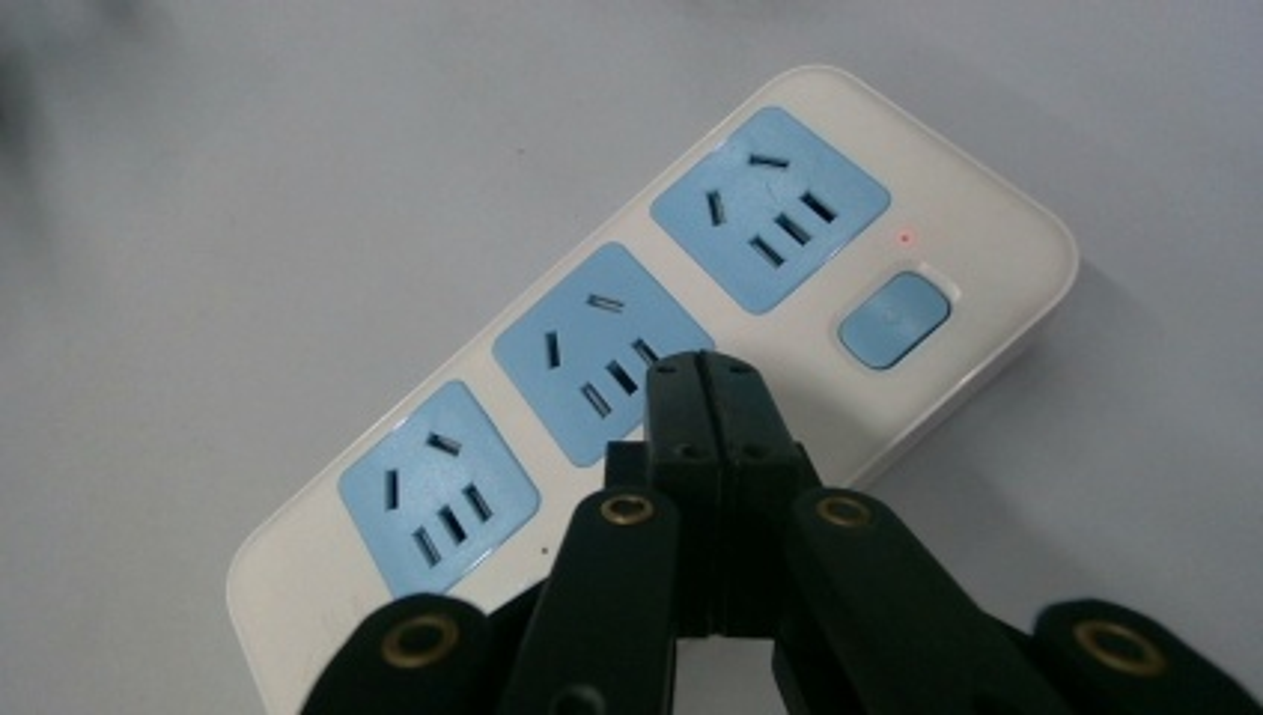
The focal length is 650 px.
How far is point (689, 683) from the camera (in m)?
0.122
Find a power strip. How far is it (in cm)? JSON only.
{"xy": [448, 493], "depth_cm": 12.3}
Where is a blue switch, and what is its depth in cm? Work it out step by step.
Pixel: (895, 317)
Endpoints: (855, 354), (934, 286)
Size in the image = √((934 - 855)² + (354 - 286)²) = 104 px
Physical size ≈ 1.8 cm
Depth = focal length × physical size / size in the image = 650 × 1.8 / 104 = 11.2 cm
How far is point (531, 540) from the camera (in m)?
0.116
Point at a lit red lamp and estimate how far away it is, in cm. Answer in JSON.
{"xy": [904, 233], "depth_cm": 11.4}
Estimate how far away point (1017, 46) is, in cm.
14.9
